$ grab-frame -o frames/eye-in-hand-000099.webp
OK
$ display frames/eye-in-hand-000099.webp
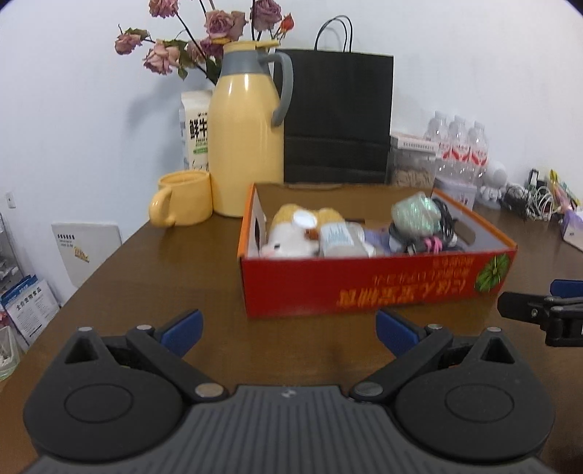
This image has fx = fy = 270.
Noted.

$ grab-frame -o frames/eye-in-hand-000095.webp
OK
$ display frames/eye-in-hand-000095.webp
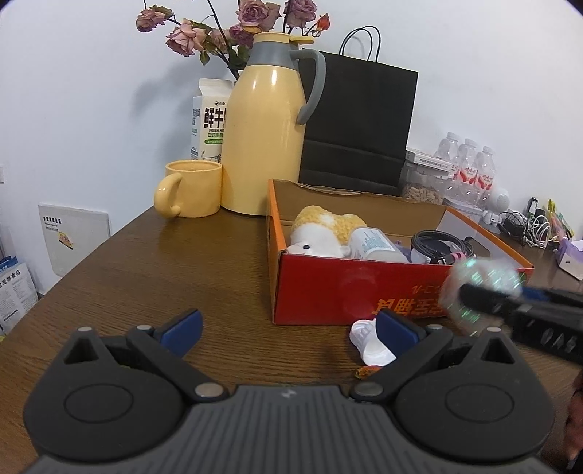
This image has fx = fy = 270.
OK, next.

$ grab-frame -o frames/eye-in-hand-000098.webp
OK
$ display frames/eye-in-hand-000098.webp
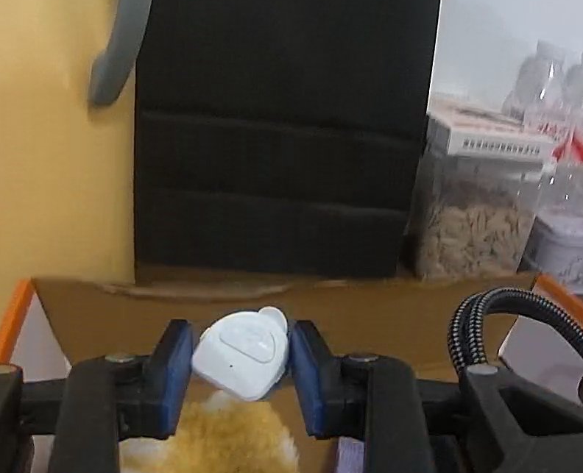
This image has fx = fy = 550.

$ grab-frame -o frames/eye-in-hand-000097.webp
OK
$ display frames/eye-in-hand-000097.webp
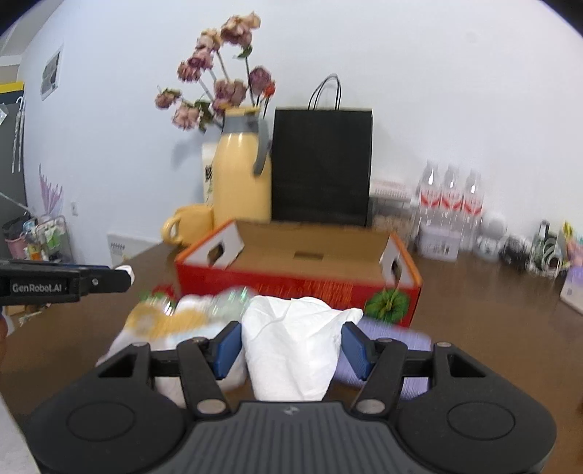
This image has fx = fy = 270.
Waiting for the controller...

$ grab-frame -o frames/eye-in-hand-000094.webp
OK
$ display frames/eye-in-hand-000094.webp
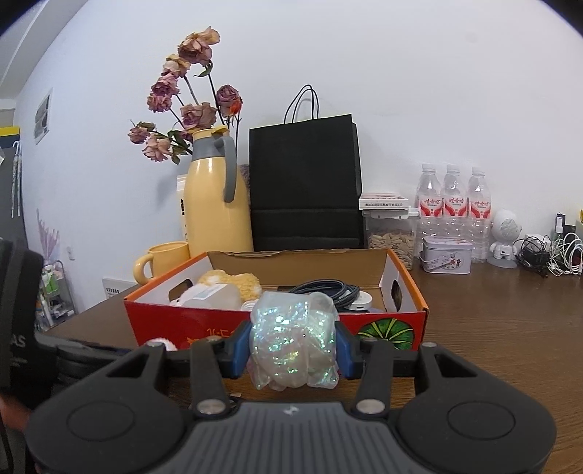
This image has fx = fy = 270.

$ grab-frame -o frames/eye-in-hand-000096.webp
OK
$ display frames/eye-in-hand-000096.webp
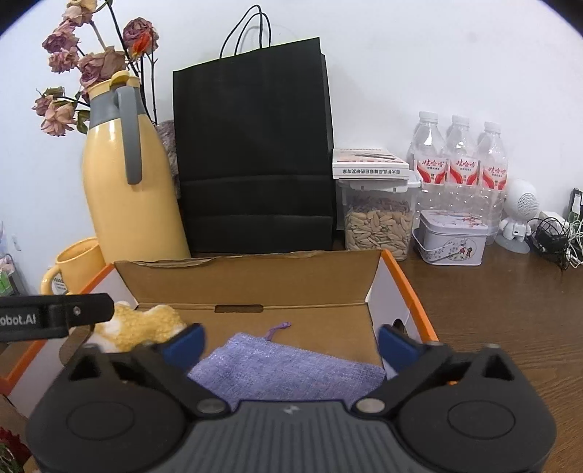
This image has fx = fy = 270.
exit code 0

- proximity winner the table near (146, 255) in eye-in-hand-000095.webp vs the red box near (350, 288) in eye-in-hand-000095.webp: The red box.
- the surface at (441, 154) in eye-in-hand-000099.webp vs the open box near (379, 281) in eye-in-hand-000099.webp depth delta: 0.338 metres.
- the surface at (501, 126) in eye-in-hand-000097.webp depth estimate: 0.502 metres.
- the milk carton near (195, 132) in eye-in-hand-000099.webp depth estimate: 0.486 metres.
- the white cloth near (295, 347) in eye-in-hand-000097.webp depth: 0.131 metres.
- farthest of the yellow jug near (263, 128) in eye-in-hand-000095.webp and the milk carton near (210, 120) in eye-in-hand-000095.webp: The milk carton.
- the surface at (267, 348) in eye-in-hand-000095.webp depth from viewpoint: 0.202 metres.
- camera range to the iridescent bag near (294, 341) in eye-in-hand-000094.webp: 0.121 metres.
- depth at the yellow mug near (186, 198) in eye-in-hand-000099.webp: 0.425 metres.
